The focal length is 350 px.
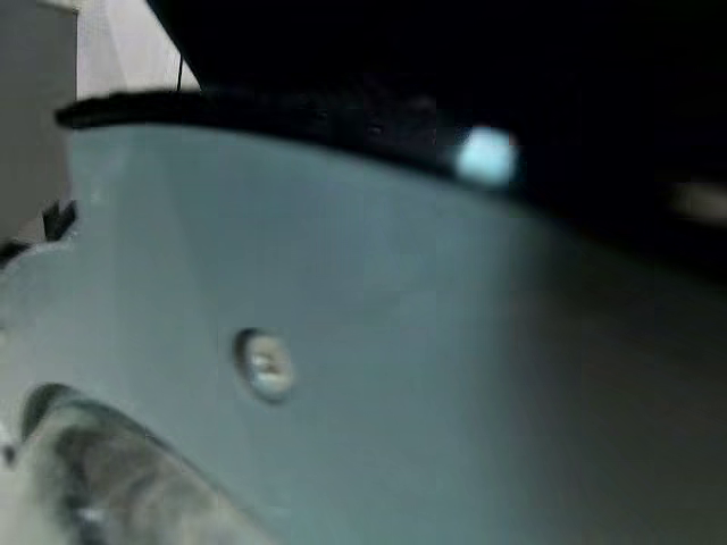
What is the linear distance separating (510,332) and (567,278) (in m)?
0.014

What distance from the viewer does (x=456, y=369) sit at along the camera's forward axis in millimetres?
74

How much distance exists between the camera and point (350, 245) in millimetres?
78

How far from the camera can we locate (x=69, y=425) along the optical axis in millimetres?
123

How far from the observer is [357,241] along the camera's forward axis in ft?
0.255

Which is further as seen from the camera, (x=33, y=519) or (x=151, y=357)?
(x=33, y=519)

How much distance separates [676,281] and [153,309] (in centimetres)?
13.0

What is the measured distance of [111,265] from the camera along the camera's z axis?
12.5 cm

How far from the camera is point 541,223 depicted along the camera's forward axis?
0.218 ft

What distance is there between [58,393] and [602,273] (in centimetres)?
17.7

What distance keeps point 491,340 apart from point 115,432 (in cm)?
12.2

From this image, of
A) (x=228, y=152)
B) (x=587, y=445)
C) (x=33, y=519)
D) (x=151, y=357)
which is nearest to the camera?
(x=587, y=445)

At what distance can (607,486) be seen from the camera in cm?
6.7

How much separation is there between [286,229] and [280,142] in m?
0.020

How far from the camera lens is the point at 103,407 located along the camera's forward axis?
0.391 ft

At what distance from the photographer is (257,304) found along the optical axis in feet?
0.298

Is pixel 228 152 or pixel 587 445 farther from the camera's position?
pixel 228 152

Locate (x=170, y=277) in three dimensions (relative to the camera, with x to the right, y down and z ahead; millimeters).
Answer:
(-58, -4, 103)

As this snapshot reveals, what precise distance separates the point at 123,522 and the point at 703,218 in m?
0.177

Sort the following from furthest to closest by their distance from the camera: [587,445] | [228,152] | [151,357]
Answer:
1. [151,357]
2. [228,152]
3. [587,445]

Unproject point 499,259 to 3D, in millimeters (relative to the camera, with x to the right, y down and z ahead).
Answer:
(25, -6, 69)

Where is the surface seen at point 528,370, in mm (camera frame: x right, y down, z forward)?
(31, 15, 69)
